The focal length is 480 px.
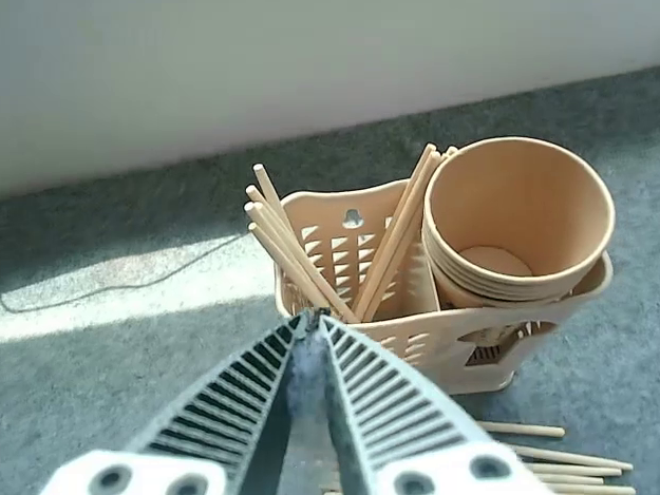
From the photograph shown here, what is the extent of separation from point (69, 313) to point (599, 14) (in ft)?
1.731

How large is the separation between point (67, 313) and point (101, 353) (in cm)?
5.1

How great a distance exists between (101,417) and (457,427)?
332 mm

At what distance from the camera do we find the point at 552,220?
0.768 ft

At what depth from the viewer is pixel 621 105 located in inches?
18.74

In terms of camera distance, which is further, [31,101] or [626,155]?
[626,155]

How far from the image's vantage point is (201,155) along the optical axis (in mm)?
474

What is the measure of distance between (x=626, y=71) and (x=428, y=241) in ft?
1.447

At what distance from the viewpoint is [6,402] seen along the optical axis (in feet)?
1.163

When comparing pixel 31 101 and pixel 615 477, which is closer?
pixel 615 477

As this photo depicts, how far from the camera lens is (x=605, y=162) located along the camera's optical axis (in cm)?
43.9

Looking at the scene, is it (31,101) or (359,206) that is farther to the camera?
(31,101)

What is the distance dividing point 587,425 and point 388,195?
21.7 cm

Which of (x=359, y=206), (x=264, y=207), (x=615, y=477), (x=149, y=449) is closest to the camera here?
(x=149, y=449)

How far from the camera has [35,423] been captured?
0.345m

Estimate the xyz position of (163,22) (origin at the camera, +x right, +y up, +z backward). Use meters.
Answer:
(-0.124, 0.167, -0.357)

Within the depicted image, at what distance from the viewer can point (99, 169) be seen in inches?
18.23

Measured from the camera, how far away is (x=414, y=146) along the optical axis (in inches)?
18.27

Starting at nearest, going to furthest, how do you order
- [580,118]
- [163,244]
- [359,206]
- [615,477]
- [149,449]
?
[149,449] → [359,206] → [615,477] → [163,244] → [580,118]

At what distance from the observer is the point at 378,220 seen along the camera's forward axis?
0.859 feet

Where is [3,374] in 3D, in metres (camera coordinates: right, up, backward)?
(-0.251, -0.097, -0.366)

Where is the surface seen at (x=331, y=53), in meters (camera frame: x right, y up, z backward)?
(0.001, 0.166, -0.408)

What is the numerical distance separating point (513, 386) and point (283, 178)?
264 millimetres
